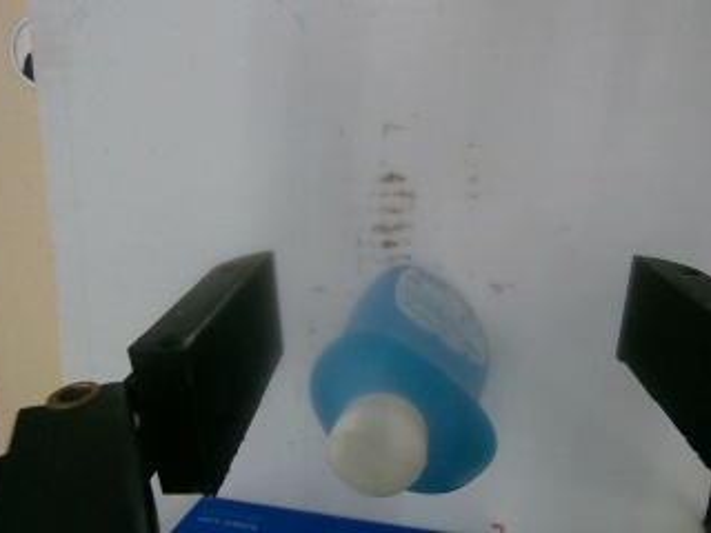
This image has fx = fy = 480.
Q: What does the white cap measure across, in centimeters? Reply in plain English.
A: The estimated width of the white cap is 3.2 centimetres.
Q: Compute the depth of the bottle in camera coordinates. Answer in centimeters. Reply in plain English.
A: The bottle sits 17.8 centimetres from the camera.
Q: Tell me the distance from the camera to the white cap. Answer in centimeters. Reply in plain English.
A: The distance between the lens and the white cap is 15.1 centimetres.
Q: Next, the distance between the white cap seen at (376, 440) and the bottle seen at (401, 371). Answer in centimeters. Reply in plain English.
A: The segment joining the white cap seen at (376, 440) and the bottle seen at (401, 371) has a length of 3.2 centimetres.
